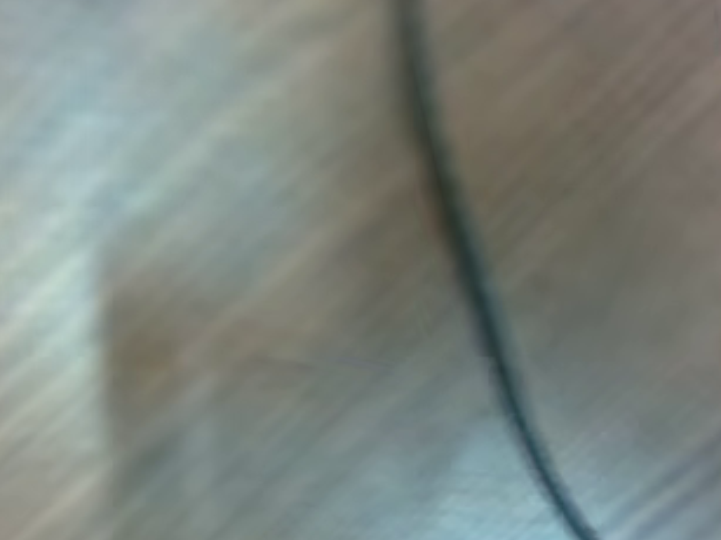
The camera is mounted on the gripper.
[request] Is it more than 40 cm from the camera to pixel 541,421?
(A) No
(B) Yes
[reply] A
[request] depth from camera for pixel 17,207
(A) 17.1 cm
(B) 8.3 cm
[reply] A
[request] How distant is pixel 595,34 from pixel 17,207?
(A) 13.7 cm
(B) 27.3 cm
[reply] A
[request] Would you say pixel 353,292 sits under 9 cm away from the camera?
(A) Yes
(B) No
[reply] B
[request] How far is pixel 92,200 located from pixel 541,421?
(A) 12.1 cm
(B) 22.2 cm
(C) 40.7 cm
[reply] A
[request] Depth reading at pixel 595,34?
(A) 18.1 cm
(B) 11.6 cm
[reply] A
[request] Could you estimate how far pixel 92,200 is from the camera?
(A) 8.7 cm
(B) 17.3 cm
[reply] B
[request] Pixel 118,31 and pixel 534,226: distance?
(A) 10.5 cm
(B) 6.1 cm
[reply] A
